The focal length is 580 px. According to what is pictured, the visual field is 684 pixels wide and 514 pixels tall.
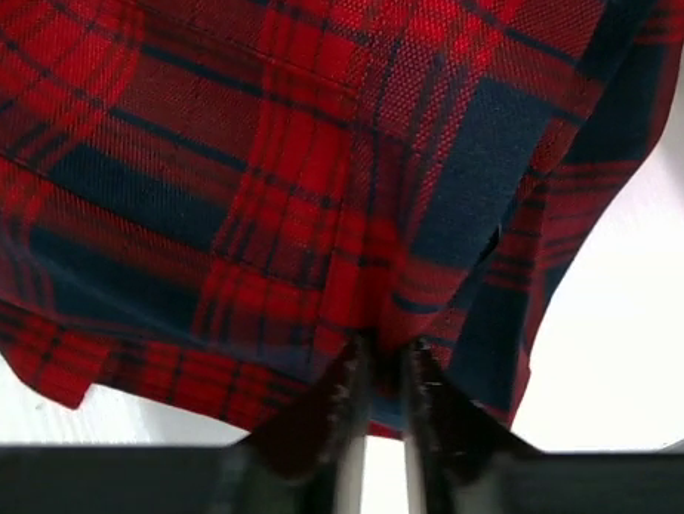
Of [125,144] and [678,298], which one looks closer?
[125,144]

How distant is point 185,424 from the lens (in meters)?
0.217

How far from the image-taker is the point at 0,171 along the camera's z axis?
0.149 metres

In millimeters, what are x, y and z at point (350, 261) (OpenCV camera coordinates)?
(2, 1, 139)

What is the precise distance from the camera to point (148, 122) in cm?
14.4

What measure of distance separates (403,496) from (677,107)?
21.1 centimetres

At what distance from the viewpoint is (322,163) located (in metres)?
0.138

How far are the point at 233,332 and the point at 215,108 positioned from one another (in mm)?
59

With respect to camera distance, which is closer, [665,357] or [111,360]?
[111,360]

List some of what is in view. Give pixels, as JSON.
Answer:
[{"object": "red-and-navy plaid fabric skirt", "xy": [282, 116]}]

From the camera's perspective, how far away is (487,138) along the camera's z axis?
0.374 feet

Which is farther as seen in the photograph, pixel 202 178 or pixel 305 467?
pixel 202 178

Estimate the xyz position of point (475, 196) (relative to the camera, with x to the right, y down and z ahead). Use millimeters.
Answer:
(28, -13, 118)

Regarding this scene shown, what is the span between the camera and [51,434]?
0.208 meters

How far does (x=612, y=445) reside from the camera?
0.227 meters

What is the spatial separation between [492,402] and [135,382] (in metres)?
0.127

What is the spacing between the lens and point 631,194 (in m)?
0.243
